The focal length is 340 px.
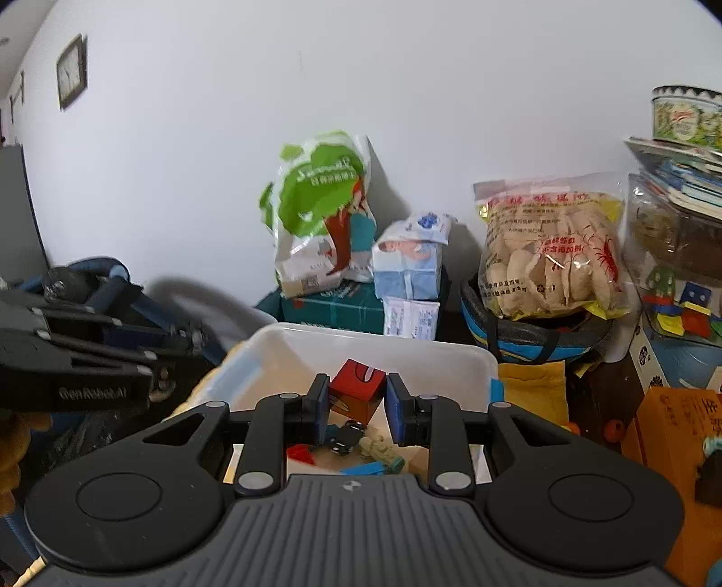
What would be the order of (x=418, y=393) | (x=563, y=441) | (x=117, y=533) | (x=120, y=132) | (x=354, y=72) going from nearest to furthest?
(x=117, y=533) → (x=563, y=441) → (x=418, y=393) → (x=354, y=72) → (x=120, y=132)

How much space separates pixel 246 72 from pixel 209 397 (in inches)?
26.42

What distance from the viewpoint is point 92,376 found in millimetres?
95

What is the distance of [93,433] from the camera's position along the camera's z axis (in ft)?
1.83

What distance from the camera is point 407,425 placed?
0.321ft

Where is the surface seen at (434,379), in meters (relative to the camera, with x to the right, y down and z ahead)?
(0.087, 0.087, 0.364)

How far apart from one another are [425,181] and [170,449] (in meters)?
0.62

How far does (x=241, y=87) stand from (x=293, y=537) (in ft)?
2.65

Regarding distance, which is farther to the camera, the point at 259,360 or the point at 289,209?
the point at 289,209

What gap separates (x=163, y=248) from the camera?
37.52 inches

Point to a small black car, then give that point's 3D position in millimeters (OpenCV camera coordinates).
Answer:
(346, 437), at (-14, 167, 395)

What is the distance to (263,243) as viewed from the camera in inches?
31.98

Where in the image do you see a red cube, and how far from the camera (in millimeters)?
(359,393), 129 millimeters

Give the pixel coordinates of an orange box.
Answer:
(676,429)

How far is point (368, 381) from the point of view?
134 mm

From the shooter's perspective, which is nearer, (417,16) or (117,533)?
(117,533)

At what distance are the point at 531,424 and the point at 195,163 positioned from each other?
90.9 centimetres

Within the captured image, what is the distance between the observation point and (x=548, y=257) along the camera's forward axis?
0.40 meters

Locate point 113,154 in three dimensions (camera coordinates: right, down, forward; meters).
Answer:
(-0.819, -0.495, 0.823)

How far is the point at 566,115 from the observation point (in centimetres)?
43.1
